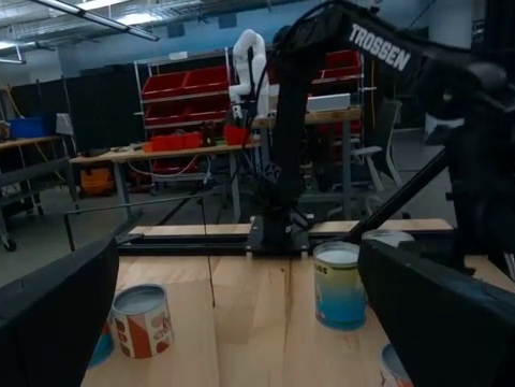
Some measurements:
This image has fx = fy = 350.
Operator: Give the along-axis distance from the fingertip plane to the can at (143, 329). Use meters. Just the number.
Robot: 0.210
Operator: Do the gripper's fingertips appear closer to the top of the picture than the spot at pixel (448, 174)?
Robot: no
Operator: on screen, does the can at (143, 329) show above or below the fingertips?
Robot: below
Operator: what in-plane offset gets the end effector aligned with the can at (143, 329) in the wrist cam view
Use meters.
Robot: left: 0.090, then down: 0.210
